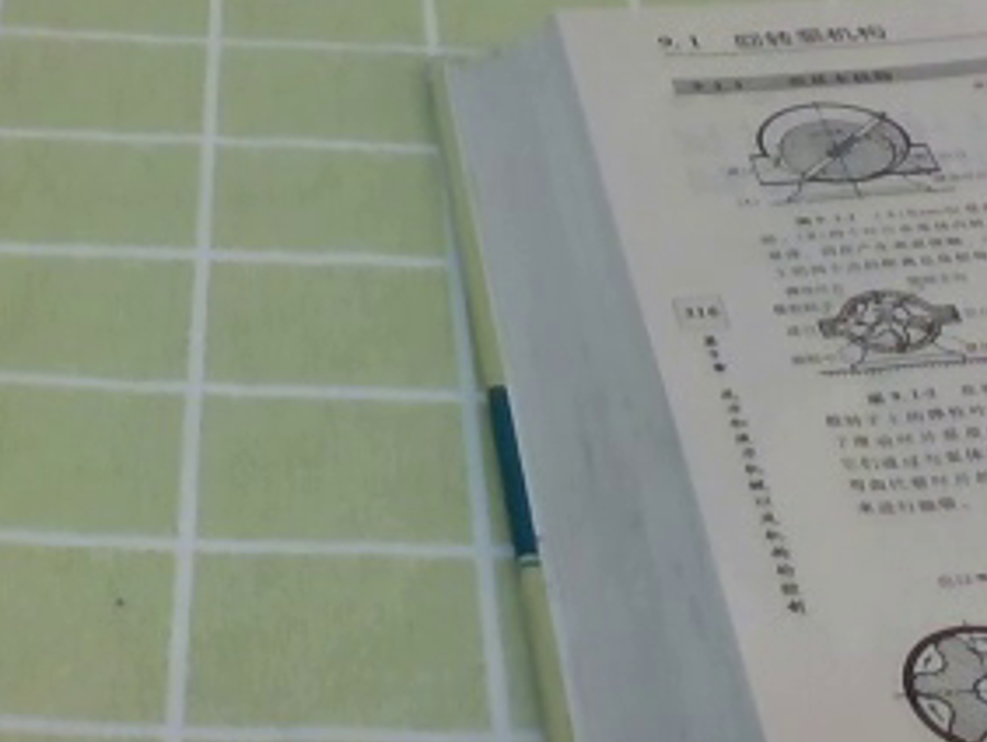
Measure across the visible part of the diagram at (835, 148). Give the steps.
Real size ≈ 3.3 cm
Edges: (752, 156), (916, 142)
Size in the image = sqrt((916 - 752)^2 + (156 - 142)^2) = 165 px
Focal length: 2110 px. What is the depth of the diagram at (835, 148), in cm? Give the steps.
Distance = focal length * real size / size in the image = 2110 * 3.3 / 165 = 42.2 cm
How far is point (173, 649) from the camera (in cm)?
33.1
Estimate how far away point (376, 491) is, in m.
0.364
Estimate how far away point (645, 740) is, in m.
0.306
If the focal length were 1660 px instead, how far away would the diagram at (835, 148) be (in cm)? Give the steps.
Distance = focal length * real size / size in the image = 1660 * 3.3 / 165 = 33.2 cm
